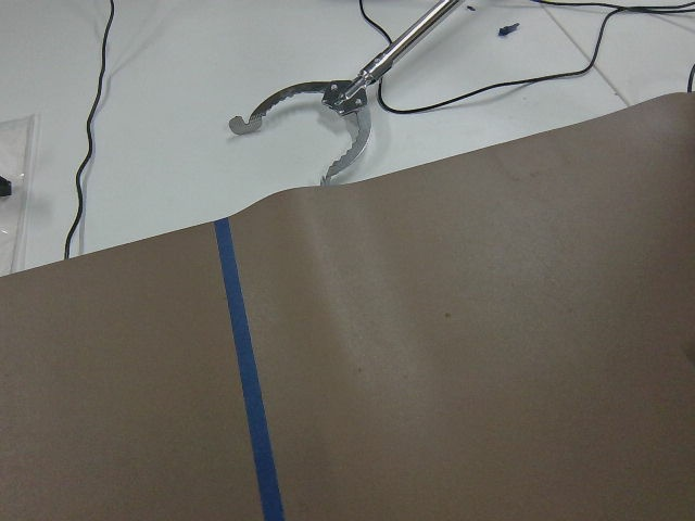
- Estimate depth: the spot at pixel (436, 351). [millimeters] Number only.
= 288
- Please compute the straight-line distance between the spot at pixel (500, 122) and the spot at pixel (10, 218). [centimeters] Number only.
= 50.7
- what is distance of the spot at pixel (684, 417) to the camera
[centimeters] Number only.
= 25.7
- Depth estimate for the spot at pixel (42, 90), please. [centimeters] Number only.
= 60.7
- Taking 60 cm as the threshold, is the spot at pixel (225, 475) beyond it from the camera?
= No
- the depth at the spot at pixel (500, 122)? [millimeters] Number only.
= 524
